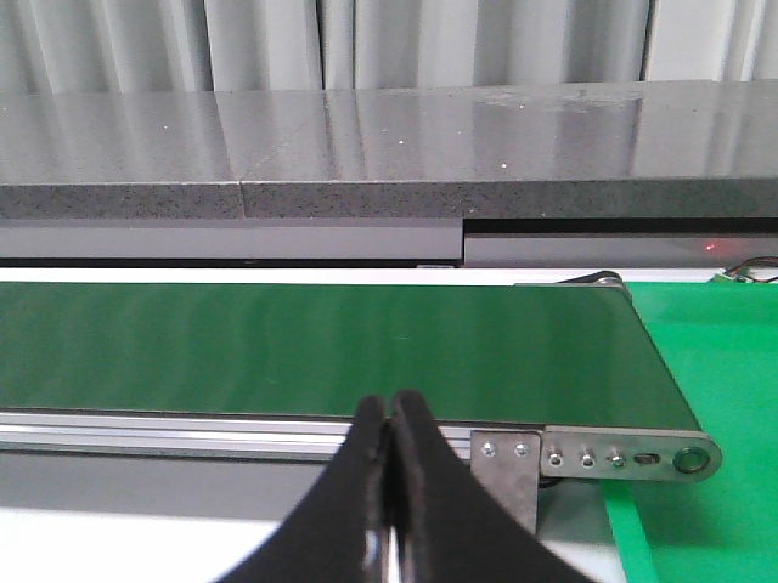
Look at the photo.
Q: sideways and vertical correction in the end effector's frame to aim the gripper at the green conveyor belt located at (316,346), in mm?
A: 45 millimetres to the left; 98 millimetres down
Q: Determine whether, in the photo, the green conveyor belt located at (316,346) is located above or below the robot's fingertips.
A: above
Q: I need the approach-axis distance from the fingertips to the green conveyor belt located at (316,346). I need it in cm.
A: 23.2 centimetres
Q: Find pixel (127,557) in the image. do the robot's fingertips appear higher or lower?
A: higher
